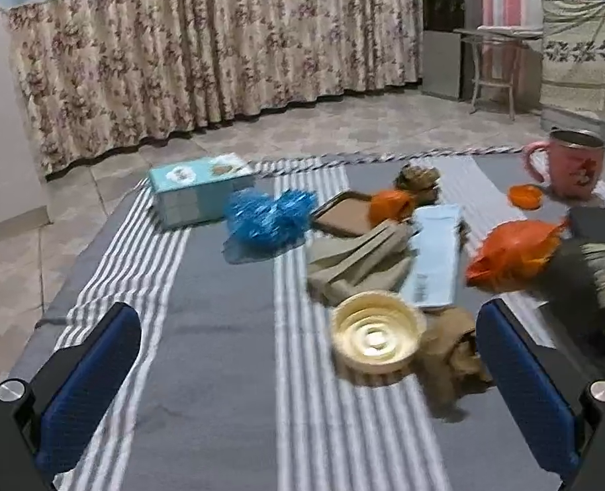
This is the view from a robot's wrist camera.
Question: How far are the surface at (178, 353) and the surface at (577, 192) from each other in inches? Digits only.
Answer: 17.7

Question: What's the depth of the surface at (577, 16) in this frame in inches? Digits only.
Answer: 60.4

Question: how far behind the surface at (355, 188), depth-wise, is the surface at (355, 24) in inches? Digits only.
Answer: 80.9

